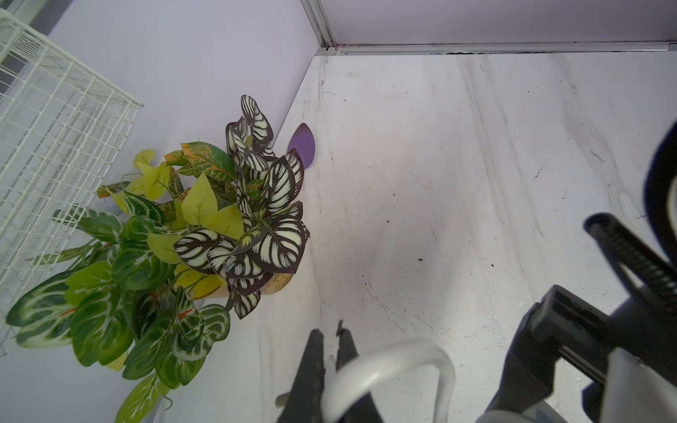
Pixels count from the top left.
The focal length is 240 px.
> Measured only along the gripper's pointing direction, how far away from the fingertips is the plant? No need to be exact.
13 cm.
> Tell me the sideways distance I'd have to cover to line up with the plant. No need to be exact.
Left: 12 cm.
